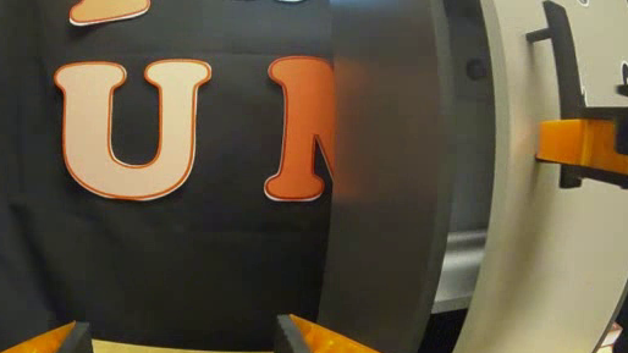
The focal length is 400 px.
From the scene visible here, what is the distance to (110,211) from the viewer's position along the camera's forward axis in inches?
30.97

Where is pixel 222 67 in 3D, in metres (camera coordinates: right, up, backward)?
(-0.189, 0.269, -0.801)

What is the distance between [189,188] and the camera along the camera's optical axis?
818mm

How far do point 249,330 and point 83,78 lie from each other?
31.01 inches

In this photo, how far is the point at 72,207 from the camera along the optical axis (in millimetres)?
762

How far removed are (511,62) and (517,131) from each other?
0.202ft

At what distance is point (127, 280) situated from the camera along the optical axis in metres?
0.82

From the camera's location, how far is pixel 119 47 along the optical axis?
2.430ft

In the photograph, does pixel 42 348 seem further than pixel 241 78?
No

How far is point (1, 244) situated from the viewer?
680mm

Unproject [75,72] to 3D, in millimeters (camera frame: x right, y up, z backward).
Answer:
(-517, 265, -716)

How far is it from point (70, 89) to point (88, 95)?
4.9 centimetres

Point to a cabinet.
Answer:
(379, 109)

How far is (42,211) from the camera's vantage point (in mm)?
737

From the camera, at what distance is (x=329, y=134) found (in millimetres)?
863

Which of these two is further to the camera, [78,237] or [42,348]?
[78,237]

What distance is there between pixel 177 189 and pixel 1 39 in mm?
599
